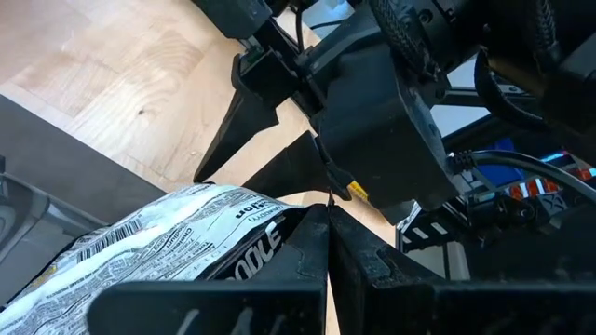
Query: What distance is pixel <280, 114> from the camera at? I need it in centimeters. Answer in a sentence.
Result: Pixel <280, 114> is at a depth of 41.3 centimeters.
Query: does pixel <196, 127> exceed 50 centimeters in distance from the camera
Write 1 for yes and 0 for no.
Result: 0
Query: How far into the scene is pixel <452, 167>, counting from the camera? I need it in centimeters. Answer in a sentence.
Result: The z-distance from the camera to pixel <452, 167> is 12.3 centimeters.
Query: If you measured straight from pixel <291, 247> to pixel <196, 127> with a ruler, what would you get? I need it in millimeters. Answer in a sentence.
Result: A string stretched from pixel <291, 247> to pixel <196, 127> would measure 275 millimeters.
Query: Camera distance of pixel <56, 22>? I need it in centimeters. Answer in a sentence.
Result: Pixel <56, 22> appears at a camera distance of 26.7 centimeters.
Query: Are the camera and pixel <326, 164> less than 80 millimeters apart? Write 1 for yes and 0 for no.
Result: 0
